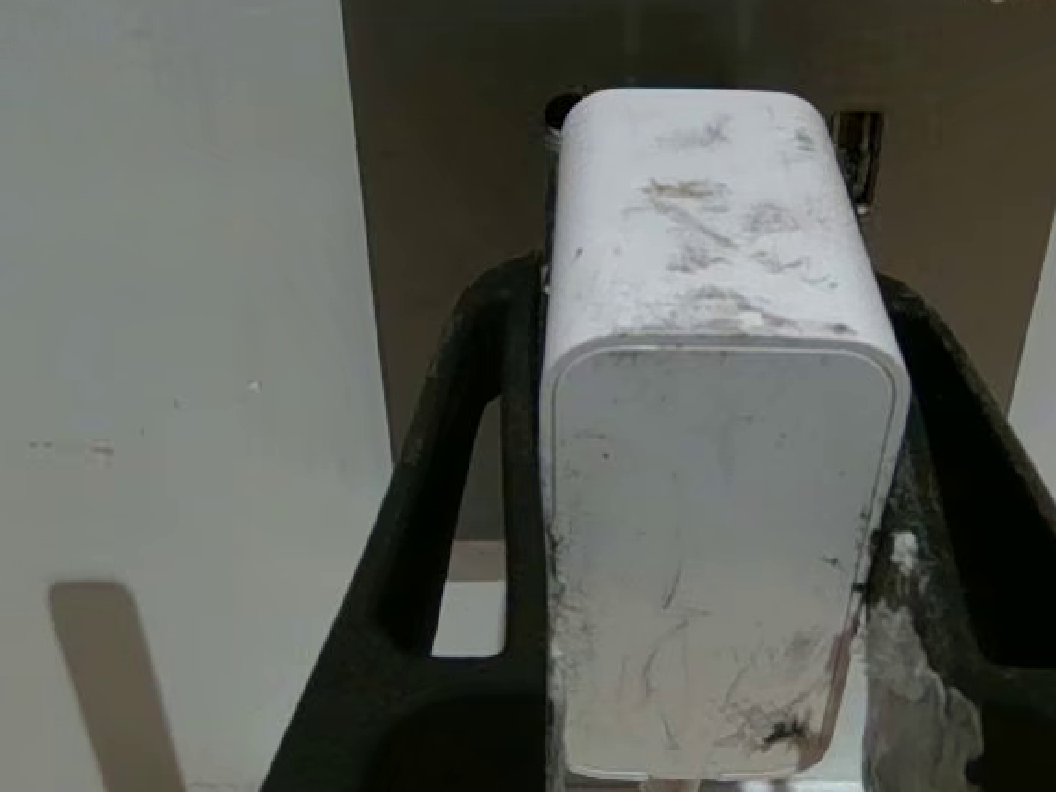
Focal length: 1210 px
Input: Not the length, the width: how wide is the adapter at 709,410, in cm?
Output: about 3.0cm
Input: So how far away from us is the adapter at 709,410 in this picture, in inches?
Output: about 3.8in
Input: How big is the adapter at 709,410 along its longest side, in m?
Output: about 0.070m
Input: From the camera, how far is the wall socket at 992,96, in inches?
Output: about 5.5in
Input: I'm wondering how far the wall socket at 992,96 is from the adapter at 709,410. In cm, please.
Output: about 6.5cm
